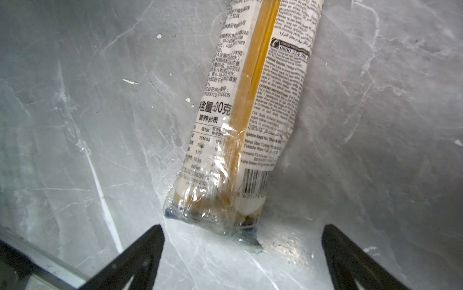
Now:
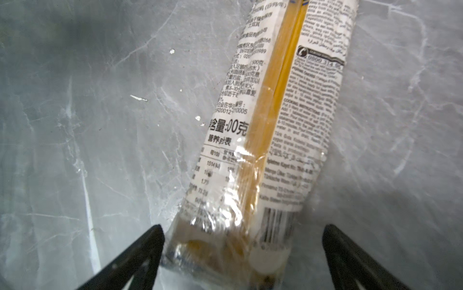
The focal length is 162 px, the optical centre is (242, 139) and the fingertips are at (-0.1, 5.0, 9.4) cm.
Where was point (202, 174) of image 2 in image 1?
[196, 146]
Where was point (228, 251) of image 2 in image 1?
[219, 201]
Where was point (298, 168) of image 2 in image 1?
[270, 139]
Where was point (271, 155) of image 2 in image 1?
[249, 130]
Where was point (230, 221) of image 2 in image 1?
[219, 179]
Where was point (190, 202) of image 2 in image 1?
[187, 168]
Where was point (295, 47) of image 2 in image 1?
[269, 39]
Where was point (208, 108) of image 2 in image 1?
[197, 91]
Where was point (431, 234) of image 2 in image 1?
[365, 183]
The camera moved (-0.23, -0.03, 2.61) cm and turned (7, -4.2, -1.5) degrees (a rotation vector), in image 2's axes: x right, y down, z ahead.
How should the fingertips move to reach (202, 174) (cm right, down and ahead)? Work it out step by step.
Match in image 1: (196, 146)
Lens distortion: small
With the camera's turn undone = (196, 146) rotated by (-7, 4.2, 1.5) degrees = (208, 165)
Parallax in y = 165 - 174 = -9 px, too small to triangulate
Depth ≈ 9.7 cm
Right of the camera ≈ -2.4 cm
Down from the camera ≈ 1.9 cm
From the fingertips = (right, down, depth) - fingertips = (-2.4, 1.9, 9.7) - (-0.1, 5.0, 9.4) = (-2.3, -3.1, 0.3) cm
Is that point where the fingertips would close? no
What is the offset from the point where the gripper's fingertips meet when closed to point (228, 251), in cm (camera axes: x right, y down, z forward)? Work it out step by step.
Match in image 1: (219, 201)
Lens distortion: small
With the camera's turn undone = (219, 201) rotated by (-7, 4.2, 1.5) degrees = (228, 224)
Parallax in y = 224 - 251 = -27 px
Pixels from centre = 224 - 139 = 85 px
Depth = (focal length · move down - pixels from centre · move ahead) / parallax = (162 · (-0.03) - 85 · 2.61) / (-27) = (-4.86 - 221.85) / (-27) = -226.71 / (-27) = 8.4 cm
Right of the camera ≈ -0.7 cm
Down from the camera ≈ 5.5 cm
From the fingertips = (right, down, depth) - fingertips = (-0.7, 5.5, 8.4) - (-0.1, 5.0, 9.4) = (-0.6, 0.5, -1.0) cm
Is that point where the fingertips would close? yes
